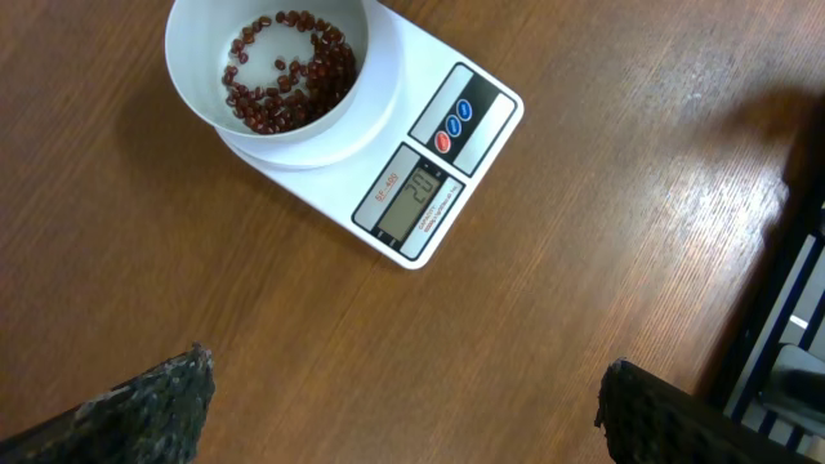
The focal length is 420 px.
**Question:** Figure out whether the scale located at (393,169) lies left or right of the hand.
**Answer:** The scale located at (393,169)? left.

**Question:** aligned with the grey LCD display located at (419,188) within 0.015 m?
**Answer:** No.

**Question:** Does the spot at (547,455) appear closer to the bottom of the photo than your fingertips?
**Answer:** Yes.

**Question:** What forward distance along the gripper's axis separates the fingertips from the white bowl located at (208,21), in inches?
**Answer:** 8.8 in from the fingertips.

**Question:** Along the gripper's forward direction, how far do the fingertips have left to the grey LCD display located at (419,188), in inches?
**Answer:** About 8.3 in along the axis.

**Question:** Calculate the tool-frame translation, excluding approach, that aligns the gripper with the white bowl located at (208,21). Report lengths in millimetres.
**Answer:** It's 129 mm left and 77 mm up.

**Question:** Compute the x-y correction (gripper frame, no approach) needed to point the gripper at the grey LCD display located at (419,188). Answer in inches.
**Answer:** Shift 0.2 in right and 1.2 in down.

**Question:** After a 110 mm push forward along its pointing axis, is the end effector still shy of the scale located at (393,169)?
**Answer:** Yes.

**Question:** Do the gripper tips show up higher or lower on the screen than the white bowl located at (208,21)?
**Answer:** The gripper tips are lower in the camera image.

